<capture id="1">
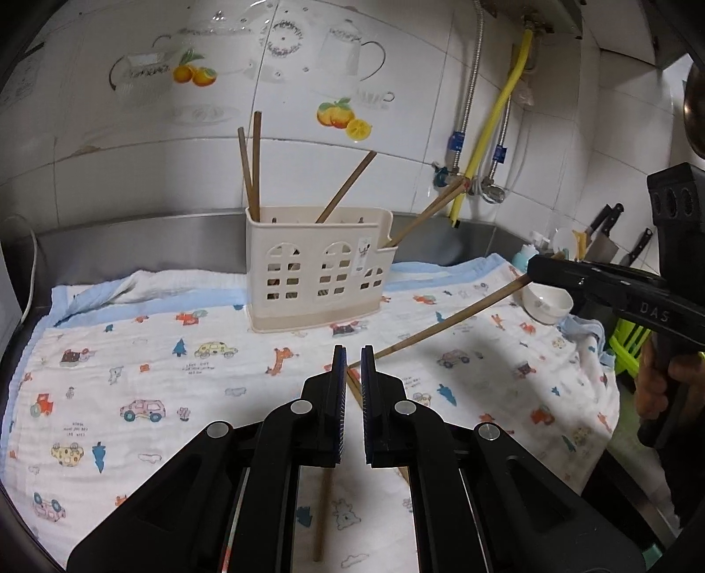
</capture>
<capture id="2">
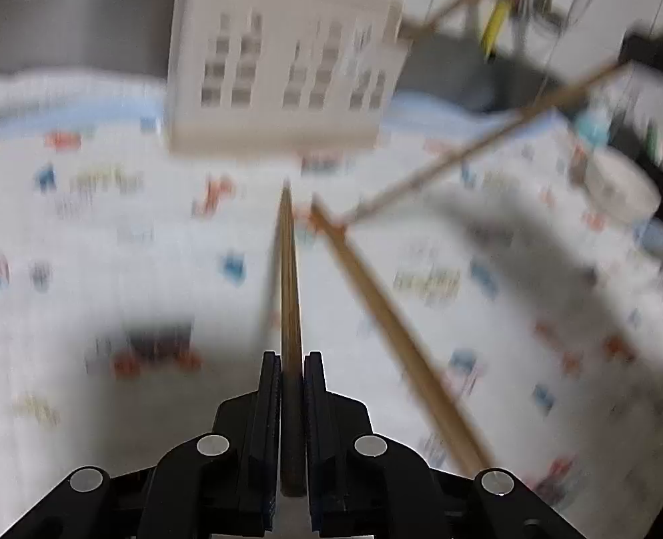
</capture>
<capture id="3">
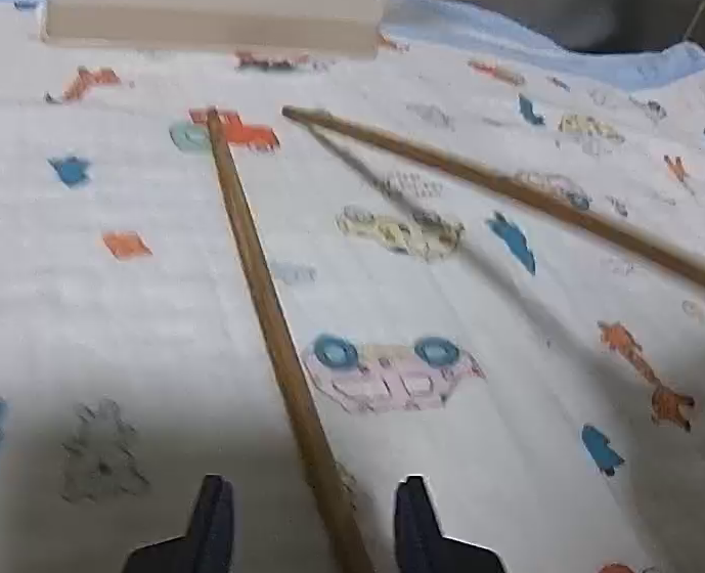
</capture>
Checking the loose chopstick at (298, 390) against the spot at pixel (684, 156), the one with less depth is the loose chopstick at (298, 390).
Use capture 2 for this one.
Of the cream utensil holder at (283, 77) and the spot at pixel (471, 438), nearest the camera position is the spot at pixel (471, 438).
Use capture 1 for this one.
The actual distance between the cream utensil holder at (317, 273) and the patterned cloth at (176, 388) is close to 0.203 m.
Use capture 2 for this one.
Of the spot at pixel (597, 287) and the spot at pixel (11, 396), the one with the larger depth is the spot at pixel (597, 287).
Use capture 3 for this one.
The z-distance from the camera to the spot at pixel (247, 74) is 0.297 m.
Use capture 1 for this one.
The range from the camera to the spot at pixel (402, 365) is 0.316 m.
